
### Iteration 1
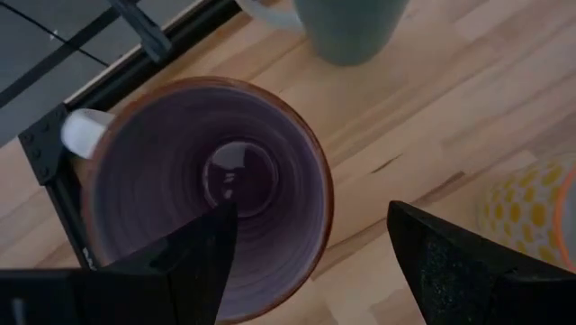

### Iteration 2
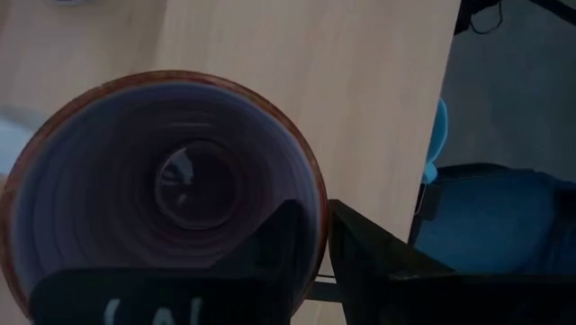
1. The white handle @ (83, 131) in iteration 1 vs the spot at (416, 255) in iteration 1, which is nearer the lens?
the spot at (416, 255) in iteration 1
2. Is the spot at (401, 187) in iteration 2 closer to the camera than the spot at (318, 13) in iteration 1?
nope

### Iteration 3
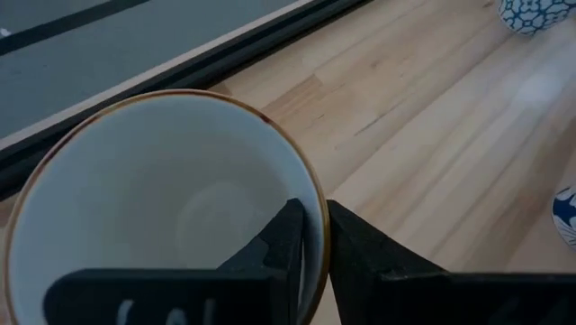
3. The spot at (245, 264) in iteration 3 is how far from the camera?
roughly 6.2 centimeters
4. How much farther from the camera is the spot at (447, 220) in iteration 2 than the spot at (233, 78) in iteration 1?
19.8 centimeters
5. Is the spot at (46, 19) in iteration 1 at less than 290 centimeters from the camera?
yep
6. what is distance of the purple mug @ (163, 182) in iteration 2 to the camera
roughly 13.2 centimeters
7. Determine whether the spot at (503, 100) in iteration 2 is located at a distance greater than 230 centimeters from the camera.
nope
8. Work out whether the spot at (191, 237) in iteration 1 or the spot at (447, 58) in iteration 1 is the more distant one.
the spot at (447, 58) in iteration 1
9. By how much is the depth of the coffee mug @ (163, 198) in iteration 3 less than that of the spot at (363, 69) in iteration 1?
13.8 centimeters
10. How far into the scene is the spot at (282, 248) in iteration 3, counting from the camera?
roughly 6.8 centimeters
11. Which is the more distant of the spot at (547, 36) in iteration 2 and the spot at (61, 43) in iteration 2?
the spot at (547, 36) in iteration 2
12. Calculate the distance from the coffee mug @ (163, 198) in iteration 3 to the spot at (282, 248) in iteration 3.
roughly 7.6 centimeters
